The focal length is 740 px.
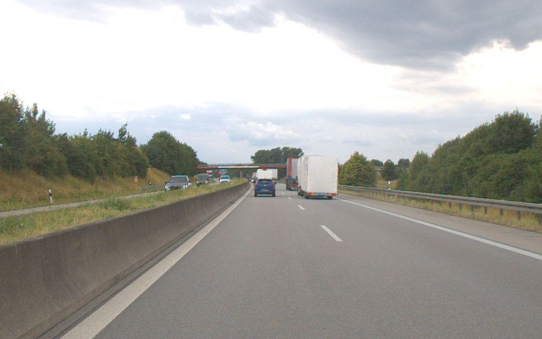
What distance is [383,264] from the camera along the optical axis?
510 inches

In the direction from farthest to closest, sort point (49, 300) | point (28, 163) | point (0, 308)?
point (28, 163) > point (49, 300) > point (0, 308)

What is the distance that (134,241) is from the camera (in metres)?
12.9

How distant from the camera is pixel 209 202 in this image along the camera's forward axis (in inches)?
1154

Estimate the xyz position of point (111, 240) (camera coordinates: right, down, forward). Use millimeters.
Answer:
(-2412, 1015, 11234)

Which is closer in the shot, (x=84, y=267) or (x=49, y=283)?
(x=49, y=283)

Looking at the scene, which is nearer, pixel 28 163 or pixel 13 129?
pixel 13 129

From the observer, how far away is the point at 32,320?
6960mm

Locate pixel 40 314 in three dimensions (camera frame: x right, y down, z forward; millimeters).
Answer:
(-2225, 1336, 7194)

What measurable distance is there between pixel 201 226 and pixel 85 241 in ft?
42.1

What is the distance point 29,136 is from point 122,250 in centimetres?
6590

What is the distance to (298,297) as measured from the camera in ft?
30.7

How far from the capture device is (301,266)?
1265 cm

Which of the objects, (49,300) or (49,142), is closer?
(49,300)

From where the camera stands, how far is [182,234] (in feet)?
60.2

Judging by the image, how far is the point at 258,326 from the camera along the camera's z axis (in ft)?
24.7

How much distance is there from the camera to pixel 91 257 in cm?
992

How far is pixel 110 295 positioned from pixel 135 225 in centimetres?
391

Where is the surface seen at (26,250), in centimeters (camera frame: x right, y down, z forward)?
(-243, 77, 743)

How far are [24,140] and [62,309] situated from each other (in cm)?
6113

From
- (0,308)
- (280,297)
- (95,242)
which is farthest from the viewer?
(95,242)

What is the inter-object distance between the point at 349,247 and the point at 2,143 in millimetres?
48657

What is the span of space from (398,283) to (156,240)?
580 cm
